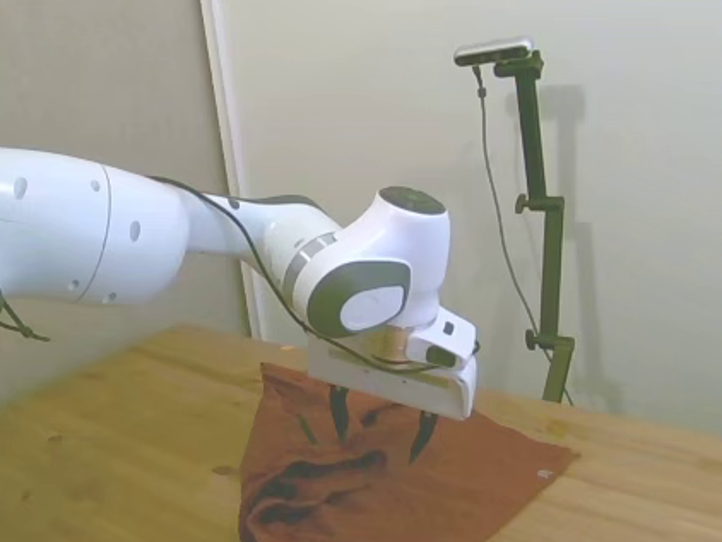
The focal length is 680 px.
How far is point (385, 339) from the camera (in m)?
0.707
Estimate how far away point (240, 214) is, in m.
0.672
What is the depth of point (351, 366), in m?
0.776
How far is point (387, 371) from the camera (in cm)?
75.9
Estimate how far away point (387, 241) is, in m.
0.638
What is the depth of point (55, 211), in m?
0.457
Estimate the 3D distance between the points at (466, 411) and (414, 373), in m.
0.067
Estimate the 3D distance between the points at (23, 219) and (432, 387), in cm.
47.9
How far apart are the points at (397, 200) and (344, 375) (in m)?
0.239
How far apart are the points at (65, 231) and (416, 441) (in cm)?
51.3
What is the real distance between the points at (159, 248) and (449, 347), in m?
0.346
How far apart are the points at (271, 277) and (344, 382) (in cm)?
18.5
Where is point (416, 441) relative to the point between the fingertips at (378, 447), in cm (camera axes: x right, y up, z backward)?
3.8, 1.8, 4.3
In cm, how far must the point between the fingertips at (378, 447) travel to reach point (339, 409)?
7.3
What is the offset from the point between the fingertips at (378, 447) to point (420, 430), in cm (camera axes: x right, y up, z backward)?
4.0, 3.5, 5.3
